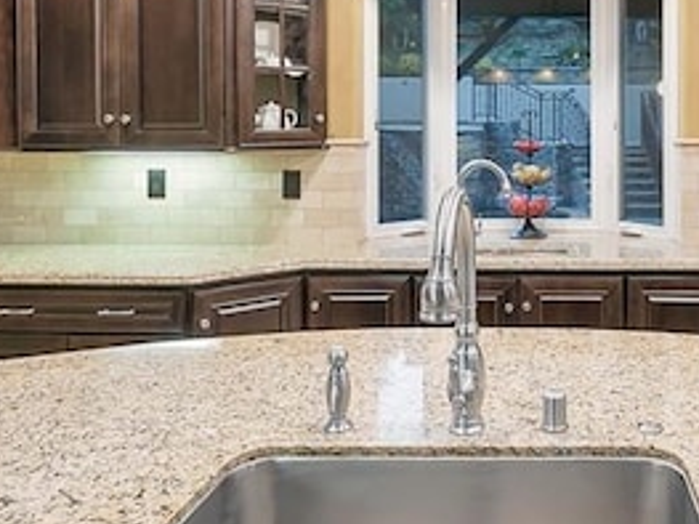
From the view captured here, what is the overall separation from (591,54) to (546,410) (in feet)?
9.83

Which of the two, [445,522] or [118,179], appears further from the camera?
[118,179]

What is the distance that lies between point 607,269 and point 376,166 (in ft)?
4.26

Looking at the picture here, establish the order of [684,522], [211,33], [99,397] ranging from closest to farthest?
1. [684,522]
2. [99,397]
3. [211,33]

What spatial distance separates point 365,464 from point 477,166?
0.55 m

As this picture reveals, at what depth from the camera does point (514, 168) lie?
404 cm

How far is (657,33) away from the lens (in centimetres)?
381

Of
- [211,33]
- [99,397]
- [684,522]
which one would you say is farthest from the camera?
[211,33]

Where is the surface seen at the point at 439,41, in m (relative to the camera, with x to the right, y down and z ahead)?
(0.43, -1.06, 4.19)

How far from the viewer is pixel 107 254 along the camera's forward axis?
3929mm

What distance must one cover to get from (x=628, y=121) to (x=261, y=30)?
1.70 m

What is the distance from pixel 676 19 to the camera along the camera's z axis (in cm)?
366

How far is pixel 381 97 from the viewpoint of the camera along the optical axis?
13.7 ft

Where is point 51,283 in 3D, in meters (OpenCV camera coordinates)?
(-1.02, 0.05, 3.48)

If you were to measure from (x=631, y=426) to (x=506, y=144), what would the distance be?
2913 mm

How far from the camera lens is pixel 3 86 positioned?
3.75 meters

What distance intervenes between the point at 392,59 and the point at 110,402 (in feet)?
9.13

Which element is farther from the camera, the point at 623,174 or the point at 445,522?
the point at 623,174

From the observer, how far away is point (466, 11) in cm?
418

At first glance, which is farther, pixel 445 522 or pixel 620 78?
pixel 620 78

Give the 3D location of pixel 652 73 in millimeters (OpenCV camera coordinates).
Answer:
(1391, -863, 3858)

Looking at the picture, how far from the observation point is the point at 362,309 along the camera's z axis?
3.54m

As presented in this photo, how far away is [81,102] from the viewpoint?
3769mm
